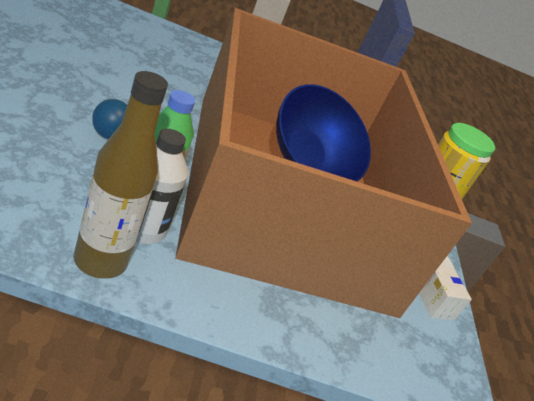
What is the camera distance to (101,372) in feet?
4.909

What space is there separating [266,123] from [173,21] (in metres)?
2.490

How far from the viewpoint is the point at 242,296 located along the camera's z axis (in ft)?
2.285

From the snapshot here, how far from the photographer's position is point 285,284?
2.399 feet

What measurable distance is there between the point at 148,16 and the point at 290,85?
1.288 ft

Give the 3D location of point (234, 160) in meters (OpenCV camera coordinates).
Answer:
(-0.034, -0.041, 0.621)

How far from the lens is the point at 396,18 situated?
2.068 metres

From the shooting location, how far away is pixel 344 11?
4.642m

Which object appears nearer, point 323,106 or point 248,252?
point 248,252

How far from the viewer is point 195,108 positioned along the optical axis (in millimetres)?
991

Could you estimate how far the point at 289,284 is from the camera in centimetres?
73.1

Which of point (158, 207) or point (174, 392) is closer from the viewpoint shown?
point (158, 207)

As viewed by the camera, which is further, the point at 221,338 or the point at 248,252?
the point at 248,252

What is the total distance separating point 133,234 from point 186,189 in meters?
0.204

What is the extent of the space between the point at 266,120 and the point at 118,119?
308 millimetres

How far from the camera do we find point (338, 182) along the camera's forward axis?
638 millimetres

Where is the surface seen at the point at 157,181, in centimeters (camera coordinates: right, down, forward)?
(-12.0, -2.1, 65.0)
